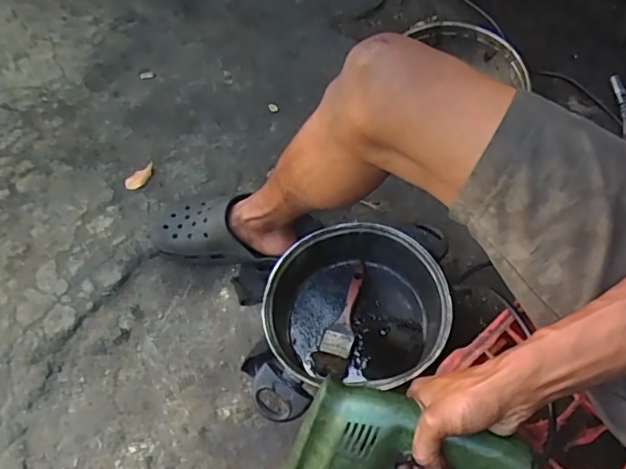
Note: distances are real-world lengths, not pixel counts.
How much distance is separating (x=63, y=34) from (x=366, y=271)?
95.6cm

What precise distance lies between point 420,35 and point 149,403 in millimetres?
730

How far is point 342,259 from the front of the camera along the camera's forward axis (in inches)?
31.74

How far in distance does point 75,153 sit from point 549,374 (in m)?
0.930

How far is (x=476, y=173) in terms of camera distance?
1.297ft

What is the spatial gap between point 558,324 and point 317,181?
11.79 inches

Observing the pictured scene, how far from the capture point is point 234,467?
72.2 centimetres

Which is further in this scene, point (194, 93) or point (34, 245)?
point (194, 93)

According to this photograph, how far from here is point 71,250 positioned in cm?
90.2

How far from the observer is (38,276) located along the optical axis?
0.889 meters

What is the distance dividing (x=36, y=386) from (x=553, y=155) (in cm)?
78.3

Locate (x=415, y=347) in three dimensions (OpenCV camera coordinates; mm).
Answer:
(154, 169, 767)

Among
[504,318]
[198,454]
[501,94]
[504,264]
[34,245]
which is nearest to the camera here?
[501,94]

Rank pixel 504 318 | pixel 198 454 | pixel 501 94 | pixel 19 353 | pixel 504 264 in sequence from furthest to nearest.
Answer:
pixel 19 353 → pixel 198 454 → pixel 504 318 → pixel 504 264 → pixel 501 94

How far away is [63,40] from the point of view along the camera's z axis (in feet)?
4.051

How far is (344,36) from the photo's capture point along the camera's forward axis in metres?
1.032

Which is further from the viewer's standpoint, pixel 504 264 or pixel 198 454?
pixel 198 454

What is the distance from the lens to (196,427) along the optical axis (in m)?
0.752

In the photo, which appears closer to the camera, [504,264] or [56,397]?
[504,264]

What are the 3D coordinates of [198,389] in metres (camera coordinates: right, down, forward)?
(-0.168, 0.230, 0.779)

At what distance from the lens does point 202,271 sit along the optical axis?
2.837ft

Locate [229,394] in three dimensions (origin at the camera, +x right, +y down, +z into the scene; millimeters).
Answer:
(-121, 235, 769)

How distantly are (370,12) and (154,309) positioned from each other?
70.5cm
